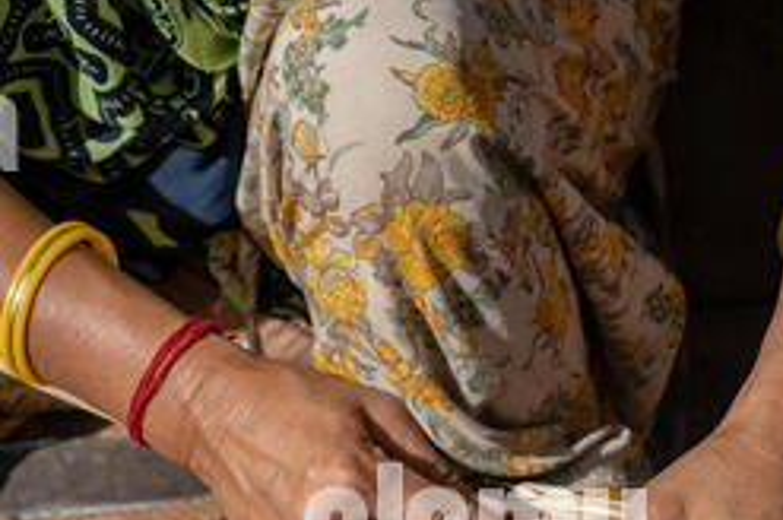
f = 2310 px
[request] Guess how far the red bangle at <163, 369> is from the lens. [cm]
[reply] 97.5 cm.
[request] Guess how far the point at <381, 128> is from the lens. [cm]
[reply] 98.0 cm.
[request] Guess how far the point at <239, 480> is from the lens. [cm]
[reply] 96.9 cm.
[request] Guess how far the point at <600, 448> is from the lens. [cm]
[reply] 108.5 cm.
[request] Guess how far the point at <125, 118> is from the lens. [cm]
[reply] 108.6 cm.
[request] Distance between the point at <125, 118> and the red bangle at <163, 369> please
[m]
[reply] 0.173 m.
